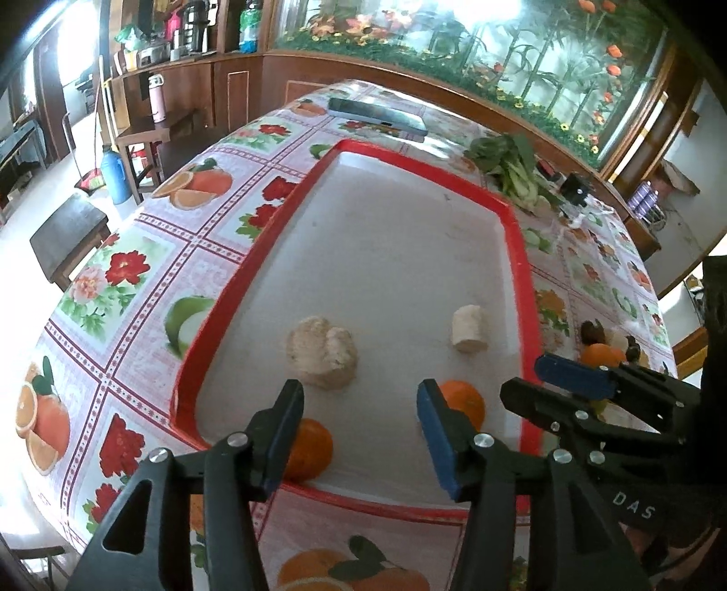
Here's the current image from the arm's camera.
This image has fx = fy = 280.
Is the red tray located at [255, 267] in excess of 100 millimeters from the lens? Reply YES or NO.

YES.

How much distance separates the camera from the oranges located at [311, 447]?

117 millimeters.

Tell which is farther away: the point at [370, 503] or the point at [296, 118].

The point at [296, 118].

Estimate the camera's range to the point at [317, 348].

136 millimeters.

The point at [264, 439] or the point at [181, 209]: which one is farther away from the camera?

The point at [181, 209].

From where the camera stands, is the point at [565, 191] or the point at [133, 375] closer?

The point at [133, 375].

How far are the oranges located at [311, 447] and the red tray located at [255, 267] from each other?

113 millimeters.

